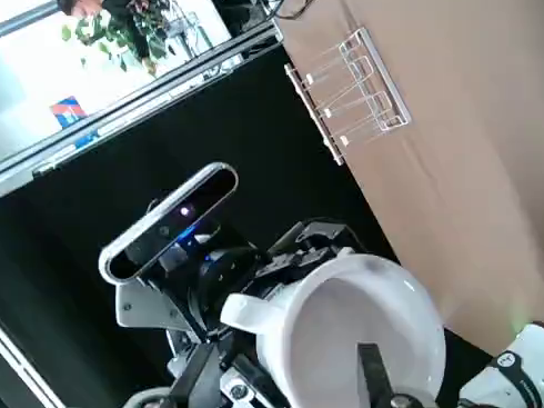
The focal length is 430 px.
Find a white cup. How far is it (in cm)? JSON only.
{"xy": [359, 298], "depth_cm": 20.6}
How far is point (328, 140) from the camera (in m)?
1.090
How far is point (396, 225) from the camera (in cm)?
137.4
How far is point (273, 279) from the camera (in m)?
0.262
